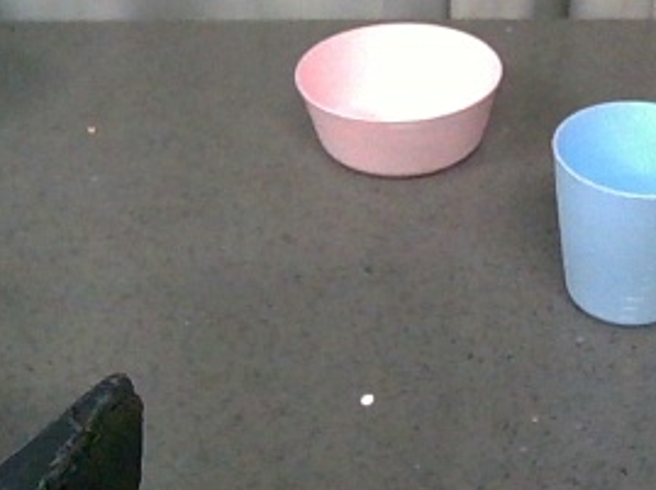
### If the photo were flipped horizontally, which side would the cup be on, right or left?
left

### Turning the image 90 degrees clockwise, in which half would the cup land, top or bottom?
bottom

